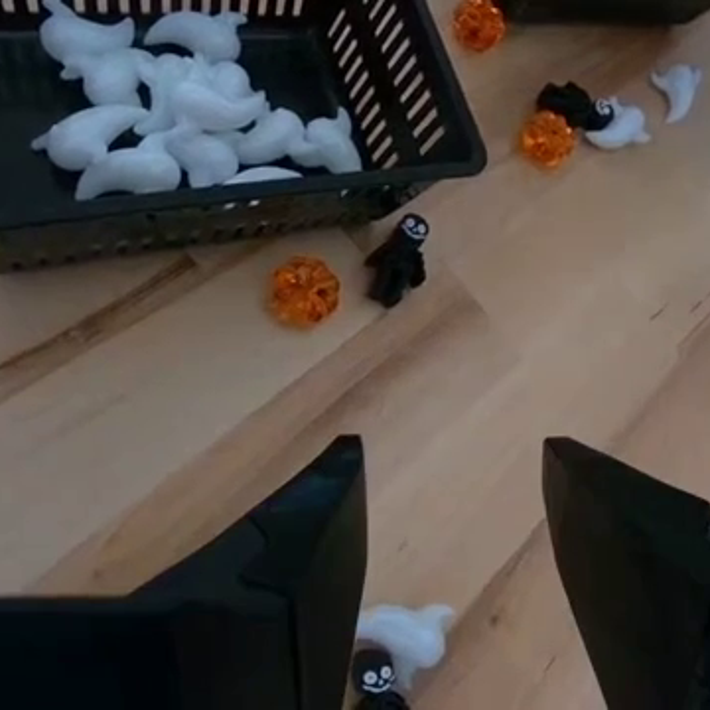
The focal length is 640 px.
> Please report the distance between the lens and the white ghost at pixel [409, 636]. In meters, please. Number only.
0.187
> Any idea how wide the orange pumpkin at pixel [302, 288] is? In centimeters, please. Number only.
2.3
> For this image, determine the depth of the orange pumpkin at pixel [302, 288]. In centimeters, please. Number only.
21.1
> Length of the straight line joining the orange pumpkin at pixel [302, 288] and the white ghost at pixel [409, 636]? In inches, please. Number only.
4.4
